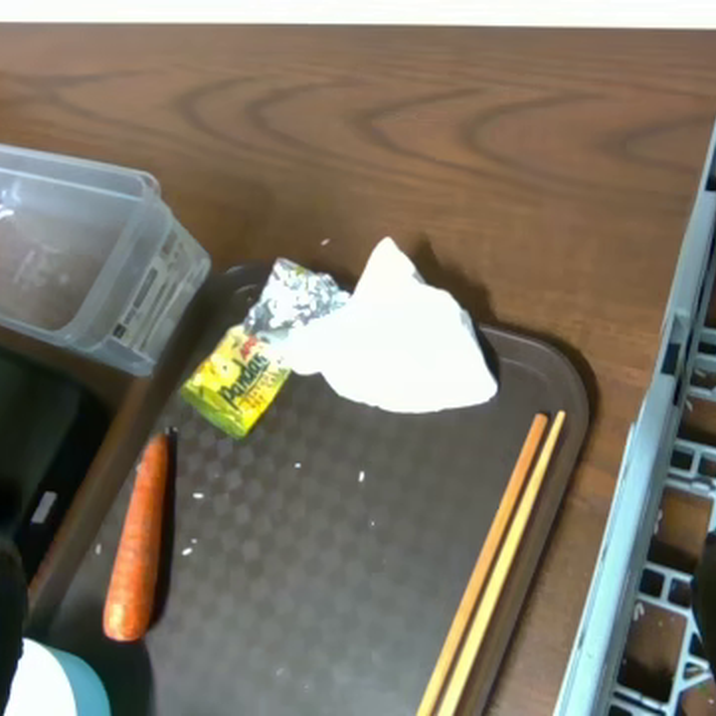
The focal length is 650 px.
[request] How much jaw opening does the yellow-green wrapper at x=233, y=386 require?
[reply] 6.4cm
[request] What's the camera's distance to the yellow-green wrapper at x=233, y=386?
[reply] 45.3cm
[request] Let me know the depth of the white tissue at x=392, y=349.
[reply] 40.6cm
